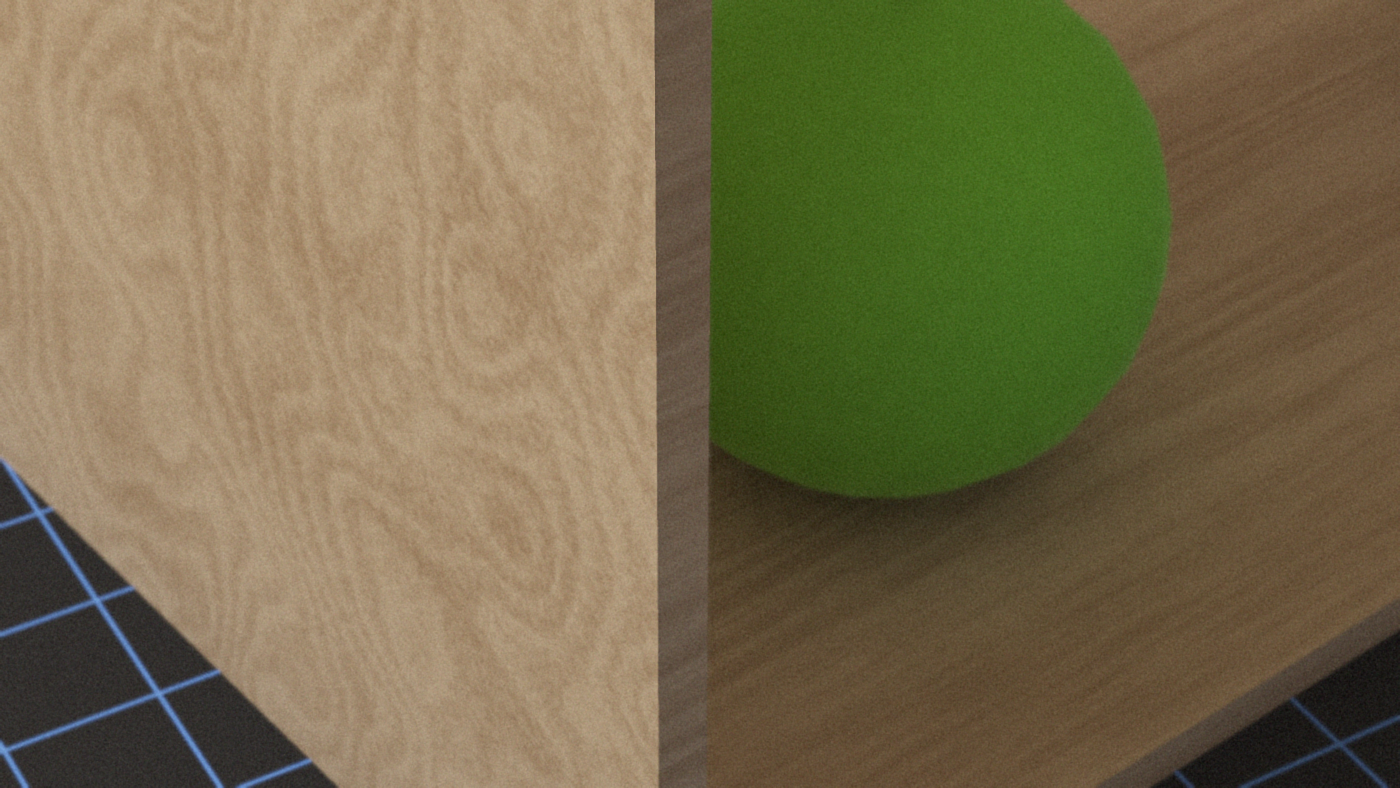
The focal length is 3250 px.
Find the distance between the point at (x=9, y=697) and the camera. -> ~431 millimetres.
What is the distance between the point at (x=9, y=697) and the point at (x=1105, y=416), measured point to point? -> ~159 millimetres.
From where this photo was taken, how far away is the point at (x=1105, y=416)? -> ~469 millimetres.
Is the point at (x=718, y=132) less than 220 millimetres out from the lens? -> No.
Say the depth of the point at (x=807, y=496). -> ~454 millimetres.
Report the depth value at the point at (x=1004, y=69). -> ~415 millimetres.
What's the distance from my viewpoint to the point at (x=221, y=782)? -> ~418 millimetres.
